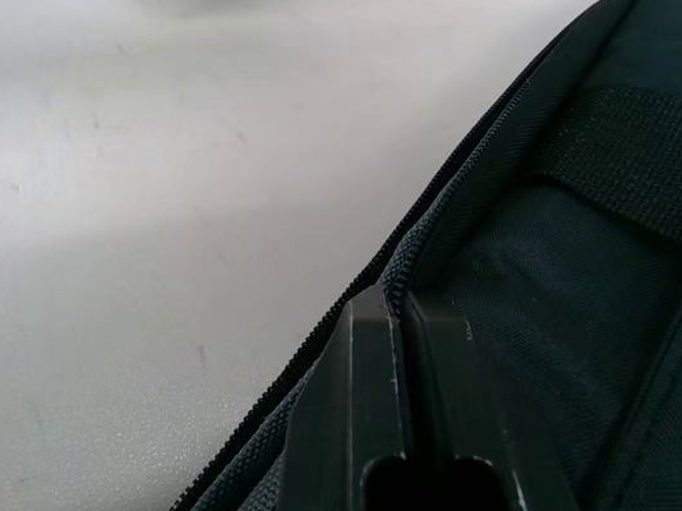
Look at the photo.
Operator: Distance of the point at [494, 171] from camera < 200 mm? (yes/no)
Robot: yes
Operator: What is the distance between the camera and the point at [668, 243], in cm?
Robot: around 10.4 cm
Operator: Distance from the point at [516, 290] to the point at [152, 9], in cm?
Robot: around 14.5 cm
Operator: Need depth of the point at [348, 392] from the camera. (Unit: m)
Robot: around 0.063 m
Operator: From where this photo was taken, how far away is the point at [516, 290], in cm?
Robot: around 10.2 cm
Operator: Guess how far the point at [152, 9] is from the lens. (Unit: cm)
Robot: around 16.4 cm
